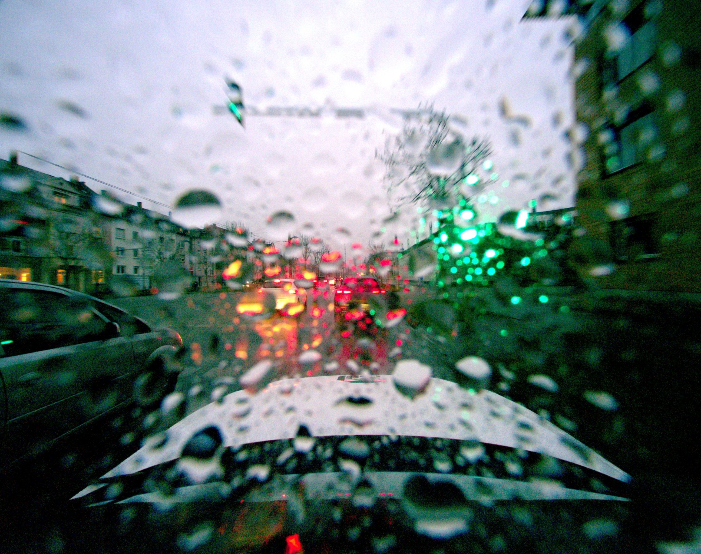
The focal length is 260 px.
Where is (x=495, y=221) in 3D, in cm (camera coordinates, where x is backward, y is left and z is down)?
(-2993, -1597, -603)

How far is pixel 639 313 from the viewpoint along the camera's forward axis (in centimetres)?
731

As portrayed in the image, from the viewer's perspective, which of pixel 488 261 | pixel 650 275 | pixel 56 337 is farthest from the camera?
pixel 488 261

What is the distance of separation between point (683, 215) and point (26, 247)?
181 feet

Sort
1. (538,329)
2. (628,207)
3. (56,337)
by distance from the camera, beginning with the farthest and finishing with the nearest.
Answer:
(628,207) → (538,329) → (56,337)

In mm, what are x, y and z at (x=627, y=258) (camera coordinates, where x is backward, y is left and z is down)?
(-9728, -10104, -627)

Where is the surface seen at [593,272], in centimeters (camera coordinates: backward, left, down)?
(-1079, -980, -12)

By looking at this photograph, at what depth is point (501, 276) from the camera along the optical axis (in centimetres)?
2919

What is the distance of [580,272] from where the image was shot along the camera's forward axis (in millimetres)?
11377

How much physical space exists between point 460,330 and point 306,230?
122 ft

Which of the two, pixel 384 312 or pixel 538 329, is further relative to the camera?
pixel 384 312

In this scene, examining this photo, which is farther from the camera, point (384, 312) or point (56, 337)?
point (384, 312)

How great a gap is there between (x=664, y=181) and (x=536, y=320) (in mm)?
6317

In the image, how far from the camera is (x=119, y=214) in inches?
1754

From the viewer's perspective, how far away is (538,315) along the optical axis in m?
7.86

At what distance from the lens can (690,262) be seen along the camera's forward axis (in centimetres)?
759

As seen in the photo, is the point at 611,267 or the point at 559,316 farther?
the point at 611,267

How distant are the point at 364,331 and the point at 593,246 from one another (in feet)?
33.6

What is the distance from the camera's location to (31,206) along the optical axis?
1279 inches

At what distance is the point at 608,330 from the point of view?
18.4ft

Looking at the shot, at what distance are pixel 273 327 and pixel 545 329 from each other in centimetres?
868

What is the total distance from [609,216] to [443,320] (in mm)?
7973

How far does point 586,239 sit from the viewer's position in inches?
434
